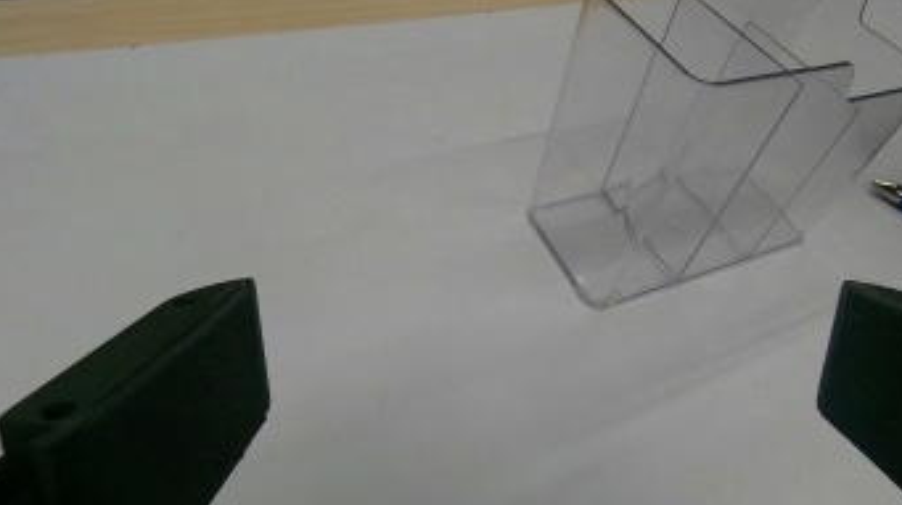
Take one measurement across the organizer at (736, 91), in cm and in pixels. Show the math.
Actual span: about 13.0 cm
Edges: (548, 142), (884, 142)
Span in pixels = 884 - 548 = 336 px
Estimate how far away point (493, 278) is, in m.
0.230
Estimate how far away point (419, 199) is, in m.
0.250
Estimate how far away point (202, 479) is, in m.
0.076
